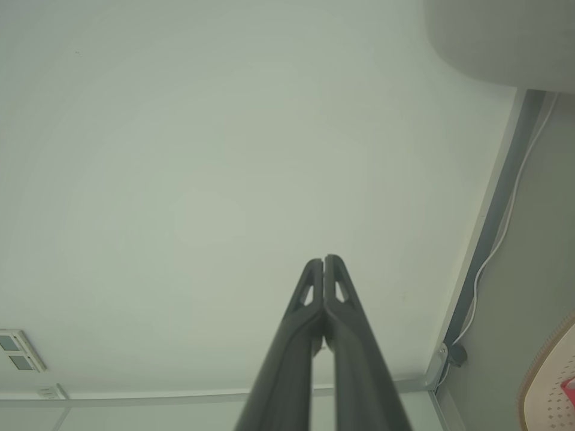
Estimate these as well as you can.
The spot at pixel x=346, y=166 sits 641 mm from the camera.
In camera coordinates, the basket seen at x=562, y=348 has a depth of 332 mm.
Out of the spot at pixel x=127, y=341 and the spot at pixel x=451, y=139, closest to the camera is the spot at pixel x=451, y=139.
The distance from the camera to the spot at pixel x=12, y=155 is 639 mm.
The distance between the camera and the spot at pixel x=506, y=315 comes out to 630 mm.
The distance from the spot at pixel x=103, y=206 to the basket seen at x=562, y=348 is 856 mm.
The actual distance between the spot at pixel x=346, y=166 and the spot at pixel x=45, y=270 is close to 751 mm.
